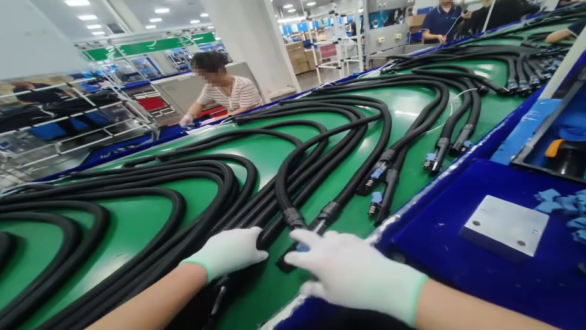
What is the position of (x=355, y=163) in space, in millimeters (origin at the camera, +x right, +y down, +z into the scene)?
(231, -7, 702)

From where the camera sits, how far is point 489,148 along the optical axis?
22.47 inches

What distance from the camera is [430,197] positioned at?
426 mm

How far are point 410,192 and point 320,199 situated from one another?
24.8 centimetres

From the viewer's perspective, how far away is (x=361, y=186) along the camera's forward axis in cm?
53.5

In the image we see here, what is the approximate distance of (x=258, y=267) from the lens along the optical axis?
17.30 inches

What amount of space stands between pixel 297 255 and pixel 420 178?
1.461ft

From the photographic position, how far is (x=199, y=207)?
69.2 centimetres

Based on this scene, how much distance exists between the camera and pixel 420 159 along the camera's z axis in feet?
1.994

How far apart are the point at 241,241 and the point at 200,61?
5.101 ft

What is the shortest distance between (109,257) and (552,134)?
1.349 m

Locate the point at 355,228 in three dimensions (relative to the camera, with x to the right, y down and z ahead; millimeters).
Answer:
(149, 196, 460)

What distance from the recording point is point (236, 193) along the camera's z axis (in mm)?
680

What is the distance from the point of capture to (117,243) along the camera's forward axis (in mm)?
682

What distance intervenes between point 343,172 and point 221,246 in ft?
1.404

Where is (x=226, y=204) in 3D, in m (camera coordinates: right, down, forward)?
(-0.187, 0.150, 0.626)

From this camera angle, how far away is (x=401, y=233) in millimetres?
368

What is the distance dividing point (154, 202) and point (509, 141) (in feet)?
4.227
